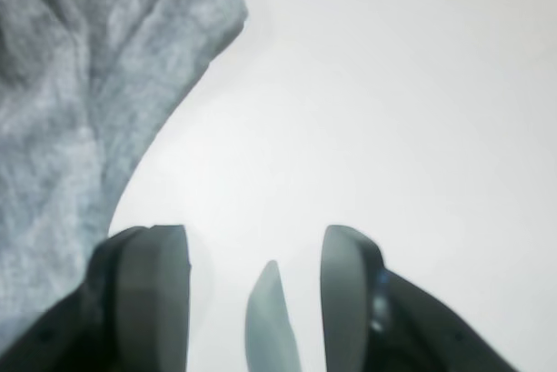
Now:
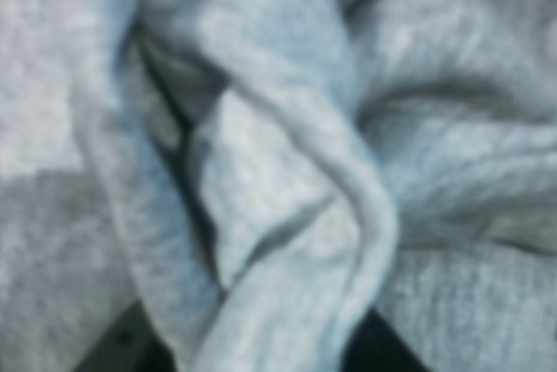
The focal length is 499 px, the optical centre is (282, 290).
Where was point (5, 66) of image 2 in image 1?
out of view
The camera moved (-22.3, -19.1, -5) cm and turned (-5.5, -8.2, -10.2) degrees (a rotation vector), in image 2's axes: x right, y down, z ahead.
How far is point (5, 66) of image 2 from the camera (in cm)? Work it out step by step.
In image 1: out of view, so can't triangulate
Estimated depth ≈ 11.9 cm
